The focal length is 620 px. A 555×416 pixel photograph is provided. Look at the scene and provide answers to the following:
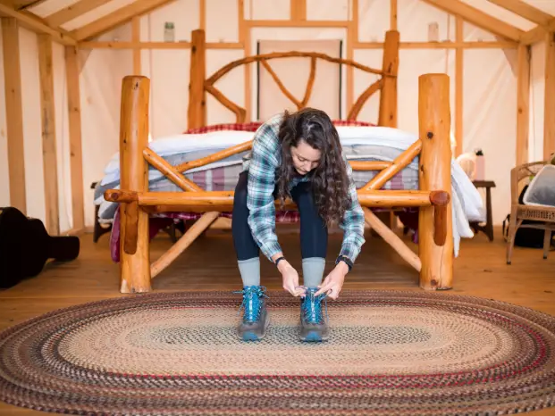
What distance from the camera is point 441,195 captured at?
7.94 feet

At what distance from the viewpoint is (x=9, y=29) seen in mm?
3728

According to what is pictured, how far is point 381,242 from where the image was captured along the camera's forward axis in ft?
13.6

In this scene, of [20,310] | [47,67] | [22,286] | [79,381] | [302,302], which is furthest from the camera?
[47,67]

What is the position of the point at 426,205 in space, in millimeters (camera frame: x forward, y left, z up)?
(2522, -606, 9)

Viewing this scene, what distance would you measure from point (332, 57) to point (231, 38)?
2.57 feet

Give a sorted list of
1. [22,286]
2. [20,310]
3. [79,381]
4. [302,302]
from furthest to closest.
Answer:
[22,286] → [20,310] → [302,302] → [79,381]

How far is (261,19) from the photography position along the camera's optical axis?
4.75 metres

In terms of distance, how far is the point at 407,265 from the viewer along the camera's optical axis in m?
3.22

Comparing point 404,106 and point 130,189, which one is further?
point 404,106

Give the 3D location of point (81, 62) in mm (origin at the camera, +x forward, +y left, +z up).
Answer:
(4769, 1482, 1107)

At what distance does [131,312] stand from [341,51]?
3150 millimetres

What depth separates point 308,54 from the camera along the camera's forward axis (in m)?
4.55

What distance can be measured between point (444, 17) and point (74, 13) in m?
2.70

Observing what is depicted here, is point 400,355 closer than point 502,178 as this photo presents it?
Yes

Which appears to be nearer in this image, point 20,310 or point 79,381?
point 79,381

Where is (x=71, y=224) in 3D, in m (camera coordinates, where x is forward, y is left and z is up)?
(4.74, 1.55, -0.12)

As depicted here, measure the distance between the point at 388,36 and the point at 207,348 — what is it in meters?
3.35

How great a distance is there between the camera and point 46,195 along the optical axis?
431cm

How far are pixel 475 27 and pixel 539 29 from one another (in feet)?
1.86

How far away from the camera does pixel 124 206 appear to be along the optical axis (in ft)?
8.37

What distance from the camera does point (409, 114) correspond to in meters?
4.77

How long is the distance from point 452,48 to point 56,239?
3.20 metres
